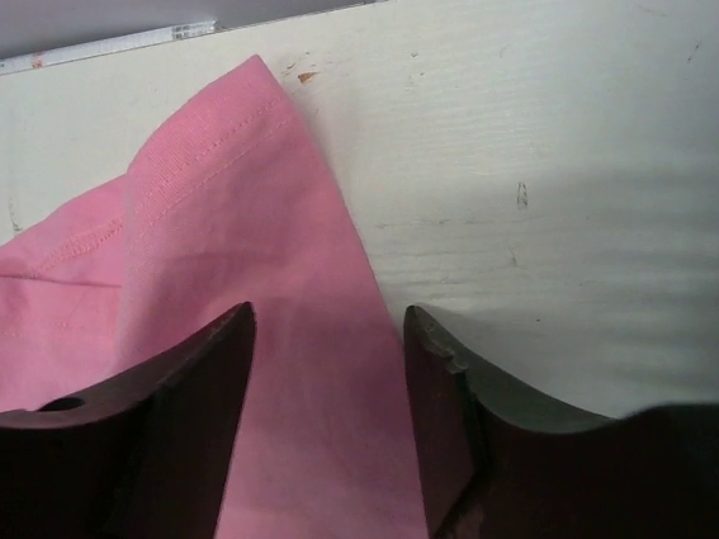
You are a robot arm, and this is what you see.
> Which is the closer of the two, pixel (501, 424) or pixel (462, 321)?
Pixel (501, 424)
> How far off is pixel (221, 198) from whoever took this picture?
5.6 inches
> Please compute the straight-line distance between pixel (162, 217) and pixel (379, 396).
3.2 inches
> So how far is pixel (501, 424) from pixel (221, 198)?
4.1 inches
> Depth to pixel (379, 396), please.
6.0 inches
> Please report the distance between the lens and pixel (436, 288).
5.9 inches
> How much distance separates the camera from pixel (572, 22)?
5.6 inches
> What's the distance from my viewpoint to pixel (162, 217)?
5.4 inches
